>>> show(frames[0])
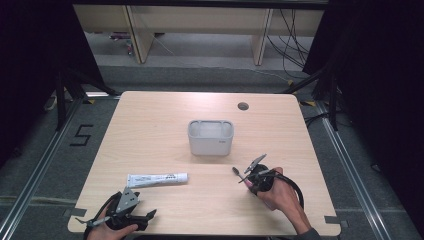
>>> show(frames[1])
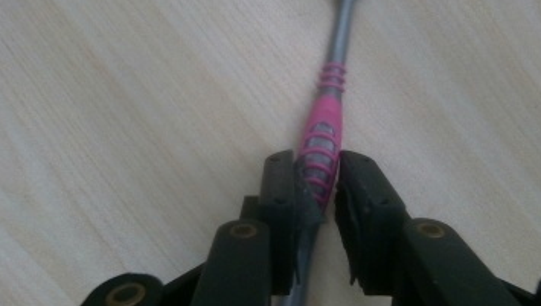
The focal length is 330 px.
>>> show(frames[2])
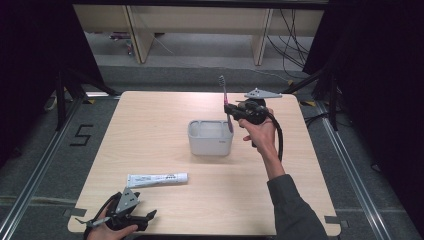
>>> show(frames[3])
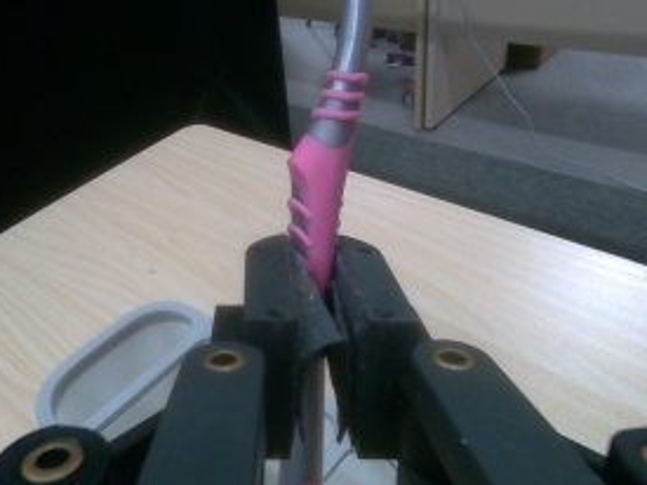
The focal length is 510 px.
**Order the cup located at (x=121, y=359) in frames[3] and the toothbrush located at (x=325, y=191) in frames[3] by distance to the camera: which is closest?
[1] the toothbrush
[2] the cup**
[1]

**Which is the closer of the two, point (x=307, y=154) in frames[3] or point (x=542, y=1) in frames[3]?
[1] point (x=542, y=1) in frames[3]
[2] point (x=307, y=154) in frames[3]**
[2]

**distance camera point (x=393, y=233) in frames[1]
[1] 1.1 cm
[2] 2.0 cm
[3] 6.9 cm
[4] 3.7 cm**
[3]

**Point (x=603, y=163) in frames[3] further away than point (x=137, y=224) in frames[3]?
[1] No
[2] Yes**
[2]

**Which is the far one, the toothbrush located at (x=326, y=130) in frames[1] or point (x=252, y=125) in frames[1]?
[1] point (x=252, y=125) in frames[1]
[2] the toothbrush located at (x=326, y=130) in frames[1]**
[1]

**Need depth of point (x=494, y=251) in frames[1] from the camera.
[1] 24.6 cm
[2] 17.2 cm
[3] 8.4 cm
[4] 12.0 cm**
[4]

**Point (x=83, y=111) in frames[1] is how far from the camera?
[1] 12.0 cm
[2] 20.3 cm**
[1]

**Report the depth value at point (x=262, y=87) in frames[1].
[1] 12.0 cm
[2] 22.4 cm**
[1]

